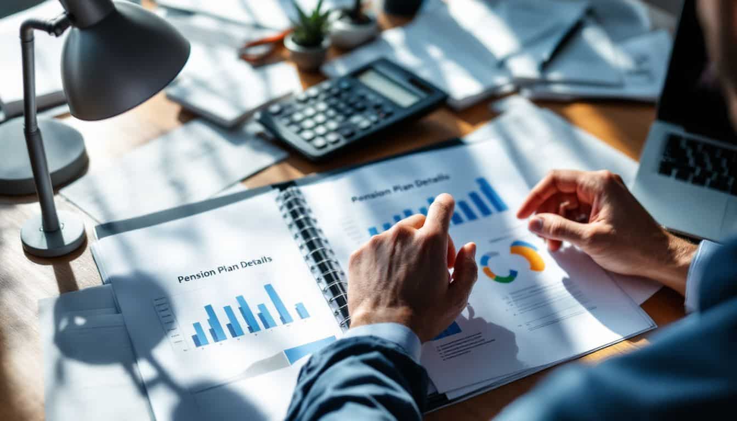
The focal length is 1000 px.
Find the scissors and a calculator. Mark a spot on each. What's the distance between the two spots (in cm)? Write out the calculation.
Scissors: pixel (261, 47), depth ≈ 132.0 cm
Calculator: pixel (351, 108), depth ≈ 119.6 cm
Difference in the image plane ≈ 15.2 cm
Depth difference = 132.0 - 119.6 = 12.4 cm
Distance = √(difference in the image plane² + depth difference²) = √(15.2² + 12.4²) = 19.6 cm
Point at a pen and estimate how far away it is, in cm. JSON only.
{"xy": [561, 43], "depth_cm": 136.2}
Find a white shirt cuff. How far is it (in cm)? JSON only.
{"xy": [390, 336], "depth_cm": 90.5}
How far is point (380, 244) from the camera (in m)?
0.980
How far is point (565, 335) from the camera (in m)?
0.974
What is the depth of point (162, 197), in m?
1.092
